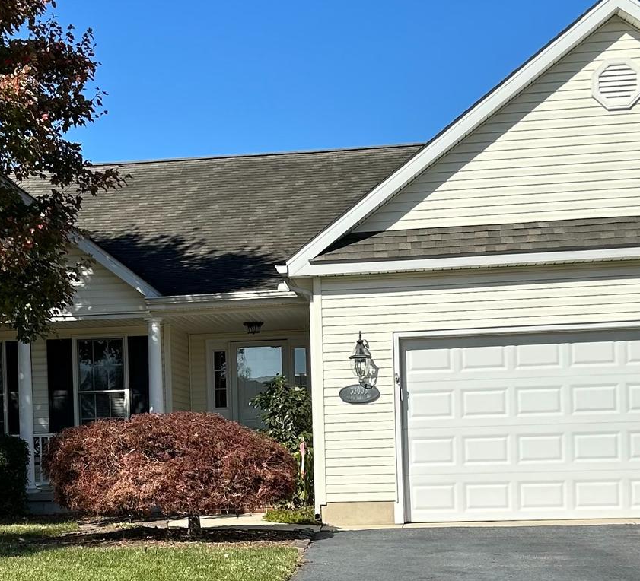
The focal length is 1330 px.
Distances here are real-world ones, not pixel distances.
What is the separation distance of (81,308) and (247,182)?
15.9ft

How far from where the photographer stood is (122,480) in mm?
13937

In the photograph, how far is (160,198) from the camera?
75.0ft

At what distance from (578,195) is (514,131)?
3.52 ft

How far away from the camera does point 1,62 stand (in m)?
16.0

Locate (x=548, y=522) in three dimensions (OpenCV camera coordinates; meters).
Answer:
(2.60, 2.65, 15.78)

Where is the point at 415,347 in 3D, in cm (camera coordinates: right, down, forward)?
(113, 67, 1608)

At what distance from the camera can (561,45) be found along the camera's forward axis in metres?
16.0

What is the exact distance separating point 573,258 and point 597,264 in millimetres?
324

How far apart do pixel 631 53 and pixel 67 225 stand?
293 inches

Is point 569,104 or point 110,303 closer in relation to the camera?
point 569,104

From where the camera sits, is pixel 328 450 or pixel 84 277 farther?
pixel 84 277

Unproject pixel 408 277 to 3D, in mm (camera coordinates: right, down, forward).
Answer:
(1045, -166, 16007)

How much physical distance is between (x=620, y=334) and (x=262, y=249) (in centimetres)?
634

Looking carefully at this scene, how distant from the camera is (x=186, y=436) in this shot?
14.2m

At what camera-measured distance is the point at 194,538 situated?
48.7 feet

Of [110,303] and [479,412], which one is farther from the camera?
[110,303]

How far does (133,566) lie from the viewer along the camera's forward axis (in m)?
12.3

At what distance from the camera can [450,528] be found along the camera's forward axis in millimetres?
15509

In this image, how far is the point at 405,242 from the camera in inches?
635

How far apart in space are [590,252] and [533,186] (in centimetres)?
115
